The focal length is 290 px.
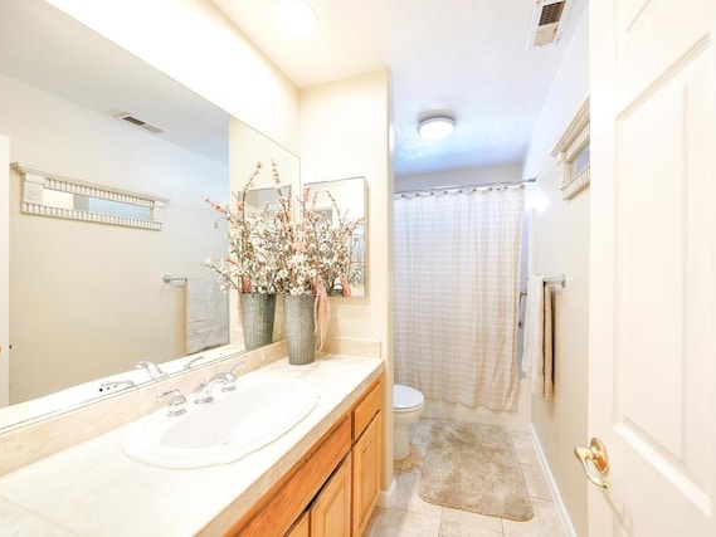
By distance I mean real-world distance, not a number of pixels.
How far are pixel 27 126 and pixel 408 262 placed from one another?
240 centimetres

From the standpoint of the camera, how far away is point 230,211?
1379mm

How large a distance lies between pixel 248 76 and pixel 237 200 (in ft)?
2.06

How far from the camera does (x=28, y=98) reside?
2.64ft

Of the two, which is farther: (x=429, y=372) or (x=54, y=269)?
(x=429, y=372)

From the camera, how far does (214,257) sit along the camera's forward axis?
4.32ft

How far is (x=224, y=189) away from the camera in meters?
1.36

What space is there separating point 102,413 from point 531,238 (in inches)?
110

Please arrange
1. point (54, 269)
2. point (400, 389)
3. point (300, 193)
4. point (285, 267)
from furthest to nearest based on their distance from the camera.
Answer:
1. point (400, 389)
2. point (300, 193)
3. point (285, 267)
4. point (54, 269)

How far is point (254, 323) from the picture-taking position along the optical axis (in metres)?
1.48

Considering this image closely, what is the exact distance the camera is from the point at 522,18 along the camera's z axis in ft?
4.12

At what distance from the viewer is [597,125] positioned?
684 millimetres

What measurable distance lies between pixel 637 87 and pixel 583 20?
107cm

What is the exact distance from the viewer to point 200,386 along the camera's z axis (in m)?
1.09

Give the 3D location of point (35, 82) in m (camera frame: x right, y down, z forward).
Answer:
(-0.84, -0.49, 0.82)

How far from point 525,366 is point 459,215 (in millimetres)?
1352

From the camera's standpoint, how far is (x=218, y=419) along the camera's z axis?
41.8 inches

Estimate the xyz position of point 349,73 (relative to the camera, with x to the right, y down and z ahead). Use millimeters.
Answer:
(-43, -1106, 1671)

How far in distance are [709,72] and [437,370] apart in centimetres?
260

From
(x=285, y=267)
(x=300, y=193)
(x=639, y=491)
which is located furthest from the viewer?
(x=300, y=193)

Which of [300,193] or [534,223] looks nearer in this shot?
[300,193]

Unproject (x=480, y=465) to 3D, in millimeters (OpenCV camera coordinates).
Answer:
(843, 1353, 1972)
